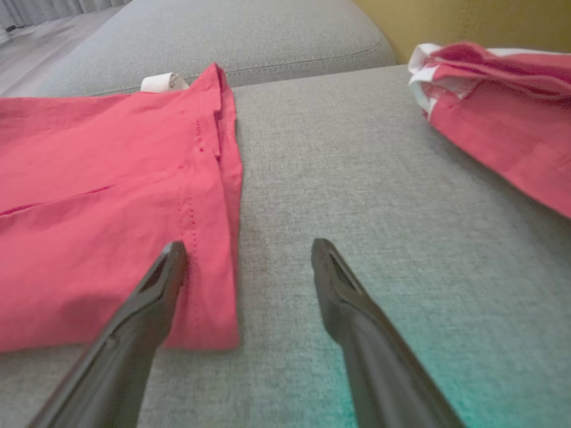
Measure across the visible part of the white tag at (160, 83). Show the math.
Actual span ≈ 3.7 cm
Edges: (141, 86), (183, 80)
Span in pixels = √((183 - 141)² + (86 - 80)²) = 42 px
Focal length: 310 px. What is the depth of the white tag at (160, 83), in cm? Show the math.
Depth = focal length × actual span / span in pixels = 310 × 3.7 / 42 = 27.3 cm
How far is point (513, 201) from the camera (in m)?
0.13
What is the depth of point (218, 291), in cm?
10.3
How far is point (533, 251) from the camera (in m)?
0.11
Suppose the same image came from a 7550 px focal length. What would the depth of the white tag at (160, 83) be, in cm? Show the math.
Depth = focal length × actual span / span in pixels = 7550 × 3.7 / 42 = 665.1 cm
